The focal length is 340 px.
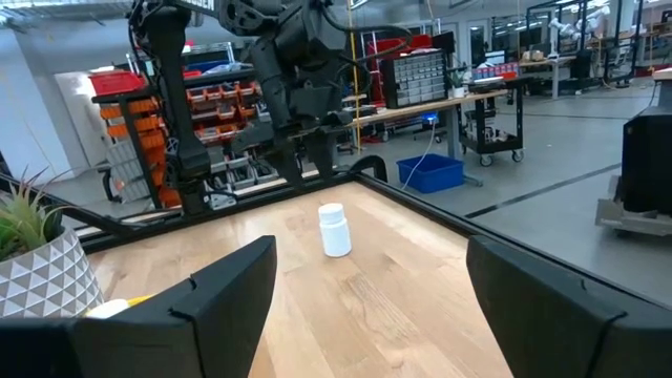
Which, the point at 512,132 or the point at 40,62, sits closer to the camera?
the point at 512,132

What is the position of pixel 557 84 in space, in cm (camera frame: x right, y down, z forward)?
(315.1, -152.7, 484.8)

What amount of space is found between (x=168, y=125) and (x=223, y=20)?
28.7 centimetres

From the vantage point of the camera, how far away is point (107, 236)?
661 millimetres

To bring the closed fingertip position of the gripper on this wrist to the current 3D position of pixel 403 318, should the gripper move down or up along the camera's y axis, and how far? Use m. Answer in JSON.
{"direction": "down", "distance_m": 0.113}

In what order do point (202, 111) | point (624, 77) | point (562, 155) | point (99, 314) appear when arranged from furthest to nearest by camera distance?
point (624, 77) > point (562, 155) > point (202, 111) > point (99, 314)

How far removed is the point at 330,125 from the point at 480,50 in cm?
510.2

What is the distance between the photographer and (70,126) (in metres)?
4.573

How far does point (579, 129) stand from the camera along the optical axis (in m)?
3.963

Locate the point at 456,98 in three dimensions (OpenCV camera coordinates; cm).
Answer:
(93.8, -73.3, 268.5)

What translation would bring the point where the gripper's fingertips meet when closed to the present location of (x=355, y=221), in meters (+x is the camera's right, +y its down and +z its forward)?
(0.021, 0.034, 0.490)

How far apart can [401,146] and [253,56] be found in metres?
3.800

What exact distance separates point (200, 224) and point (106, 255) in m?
0.171

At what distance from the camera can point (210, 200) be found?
0.743 metres

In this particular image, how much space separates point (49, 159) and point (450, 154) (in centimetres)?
494.5

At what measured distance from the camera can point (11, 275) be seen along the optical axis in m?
0.337

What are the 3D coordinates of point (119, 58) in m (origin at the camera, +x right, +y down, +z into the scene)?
(-2.959, -1.796, 4.571)

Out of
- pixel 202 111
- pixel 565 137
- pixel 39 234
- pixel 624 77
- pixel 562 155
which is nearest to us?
pixel 39 234

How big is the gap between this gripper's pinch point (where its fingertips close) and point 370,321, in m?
0.270

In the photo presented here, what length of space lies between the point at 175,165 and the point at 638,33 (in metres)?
6.015

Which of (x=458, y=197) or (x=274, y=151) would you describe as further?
(x=458, y=197)

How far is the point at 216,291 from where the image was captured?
68mm

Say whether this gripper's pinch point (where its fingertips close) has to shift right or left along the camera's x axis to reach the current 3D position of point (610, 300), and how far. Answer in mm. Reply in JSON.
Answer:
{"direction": "right", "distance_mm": 41}

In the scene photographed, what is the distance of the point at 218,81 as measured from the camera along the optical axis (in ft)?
7.053

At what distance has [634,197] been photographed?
1.693m

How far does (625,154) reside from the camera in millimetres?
1685

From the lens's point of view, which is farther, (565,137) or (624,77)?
(624,77)
